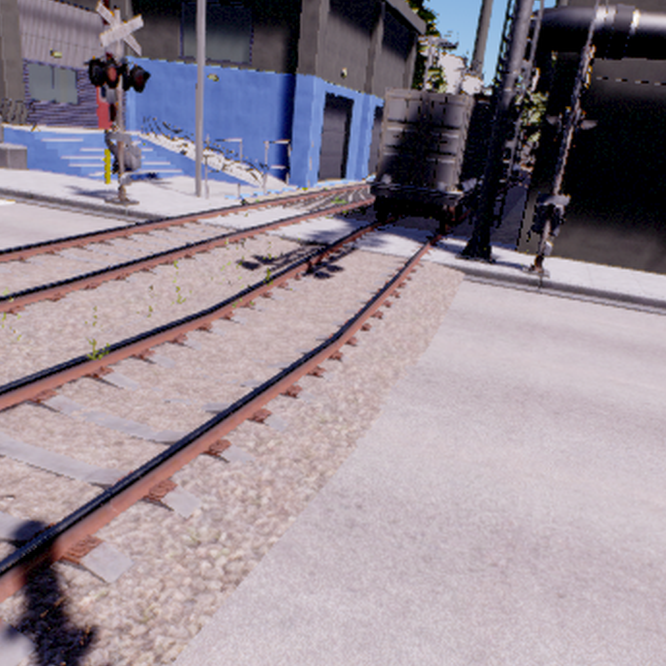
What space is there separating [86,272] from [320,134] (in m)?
23.8

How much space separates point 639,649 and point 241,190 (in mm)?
25224

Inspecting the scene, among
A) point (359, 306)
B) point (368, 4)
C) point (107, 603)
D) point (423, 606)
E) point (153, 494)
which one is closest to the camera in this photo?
point (107, 603)

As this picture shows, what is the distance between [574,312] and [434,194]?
667 cm

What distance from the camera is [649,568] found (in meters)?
5.05

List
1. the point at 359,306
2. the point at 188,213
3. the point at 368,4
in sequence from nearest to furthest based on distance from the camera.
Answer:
the point at 359,306
the point at 188,213
the point at 368,4

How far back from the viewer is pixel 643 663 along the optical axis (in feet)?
13.2

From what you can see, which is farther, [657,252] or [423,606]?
[657,252]

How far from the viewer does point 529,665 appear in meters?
3.93

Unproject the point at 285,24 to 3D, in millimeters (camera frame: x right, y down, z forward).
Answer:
(-2129, -14329, 30349)

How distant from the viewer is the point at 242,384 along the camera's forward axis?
764 centimetres

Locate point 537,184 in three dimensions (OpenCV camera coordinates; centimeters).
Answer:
(598, -426, 1818)

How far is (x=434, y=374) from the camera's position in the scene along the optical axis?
353 inches

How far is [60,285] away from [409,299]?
6300 millimetres

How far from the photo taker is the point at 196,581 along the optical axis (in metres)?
4.32

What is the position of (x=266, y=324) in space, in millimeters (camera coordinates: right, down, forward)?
(-1052, -115, 10064)

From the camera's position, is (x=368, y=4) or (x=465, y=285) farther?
(x=368, y=4)

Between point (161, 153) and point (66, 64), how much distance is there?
531 cm

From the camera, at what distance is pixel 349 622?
4.17 meters

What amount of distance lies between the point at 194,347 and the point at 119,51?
42.2 feet

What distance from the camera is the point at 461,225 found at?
23.6 meters

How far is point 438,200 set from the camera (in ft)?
61.5

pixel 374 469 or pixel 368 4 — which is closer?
pixel 374 469
